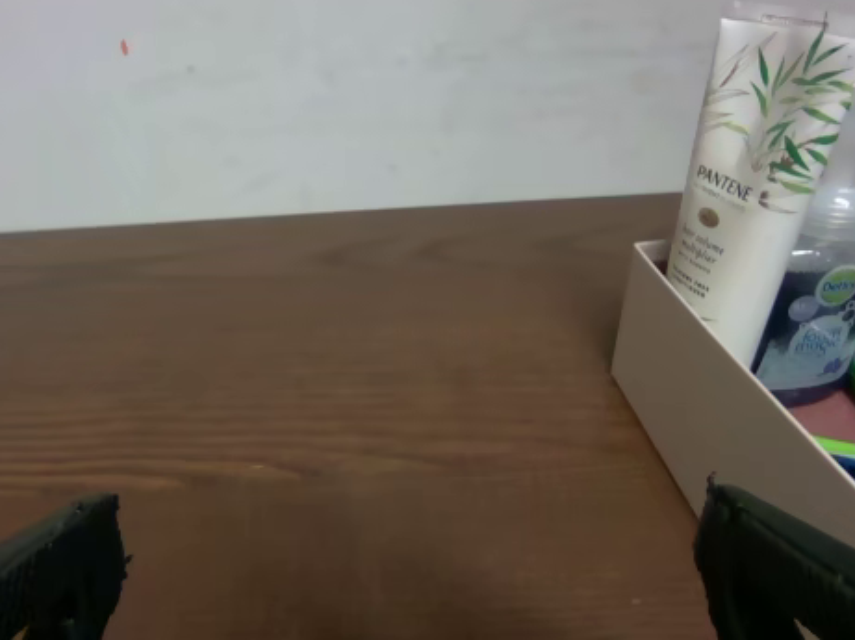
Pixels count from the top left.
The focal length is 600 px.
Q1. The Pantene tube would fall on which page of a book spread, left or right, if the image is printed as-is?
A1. Right

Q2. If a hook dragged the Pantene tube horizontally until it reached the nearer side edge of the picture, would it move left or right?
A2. Right

